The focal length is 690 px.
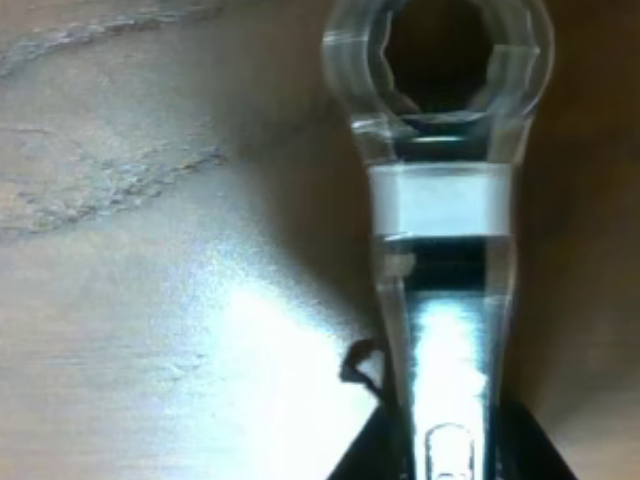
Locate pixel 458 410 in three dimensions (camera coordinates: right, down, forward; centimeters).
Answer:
(1.7, 2.0, 8.1)

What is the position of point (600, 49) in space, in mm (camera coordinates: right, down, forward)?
(29, -20, 67)

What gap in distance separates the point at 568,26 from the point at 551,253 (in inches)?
1.07

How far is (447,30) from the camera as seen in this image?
6.8cm

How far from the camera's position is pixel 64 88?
7.9 centimetres

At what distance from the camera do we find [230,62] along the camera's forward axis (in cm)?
7.4

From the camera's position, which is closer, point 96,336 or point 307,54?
point 307,54

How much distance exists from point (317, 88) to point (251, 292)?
0.028 meters

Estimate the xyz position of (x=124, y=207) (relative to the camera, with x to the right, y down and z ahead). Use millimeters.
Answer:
(-22, -4, 86)

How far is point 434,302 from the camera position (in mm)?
77

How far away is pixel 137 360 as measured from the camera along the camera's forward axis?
0.319ft

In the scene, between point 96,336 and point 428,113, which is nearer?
point 428,113

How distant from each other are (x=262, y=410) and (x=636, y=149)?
6.0cm

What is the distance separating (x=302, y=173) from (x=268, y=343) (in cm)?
2.5

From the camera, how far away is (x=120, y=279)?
9.1cm

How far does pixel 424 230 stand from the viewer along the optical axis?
0.074 meters

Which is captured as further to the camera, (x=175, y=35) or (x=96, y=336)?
(x=96, y=336)

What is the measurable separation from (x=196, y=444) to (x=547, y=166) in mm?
64

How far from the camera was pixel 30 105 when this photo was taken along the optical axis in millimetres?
81

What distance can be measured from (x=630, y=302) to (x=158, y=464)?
7.1 cm

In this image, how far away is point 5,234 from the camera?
90 millimetres
